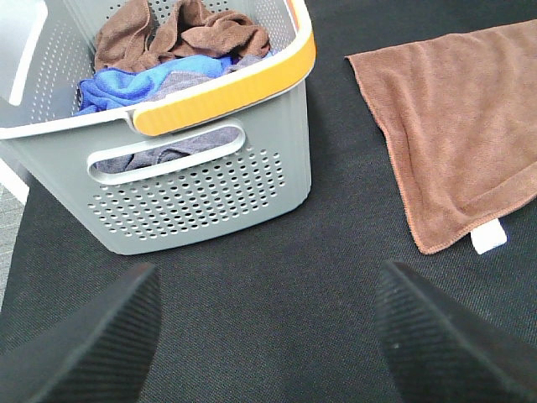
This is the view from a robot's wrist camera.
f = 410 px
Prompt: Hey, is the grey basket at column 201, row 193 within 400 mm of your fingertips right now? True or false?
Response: true

